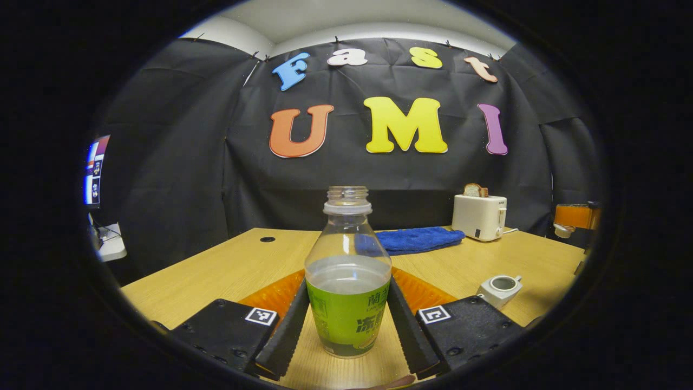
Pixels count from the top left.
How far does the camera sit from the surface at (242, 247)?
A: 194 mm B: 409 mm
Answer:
B: 409 mm
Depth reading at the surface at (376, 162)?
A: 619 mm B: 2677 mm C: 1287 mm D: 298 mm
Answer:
A: 619 mm
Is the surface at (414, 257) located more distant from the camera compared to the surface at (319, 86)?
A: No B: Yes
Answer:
A: No
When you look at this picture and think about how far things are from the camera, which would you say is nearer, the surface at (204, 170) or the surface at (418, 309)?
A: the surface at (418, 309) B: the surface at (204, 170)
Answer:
A: the surface at (418, 309)
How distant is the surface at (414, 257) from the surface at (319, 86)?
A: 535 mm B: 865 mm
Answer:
B: 865 mm
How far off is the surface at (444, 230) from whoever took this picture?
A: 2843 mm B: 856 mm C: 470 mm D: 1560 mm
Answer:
C: 470 mm
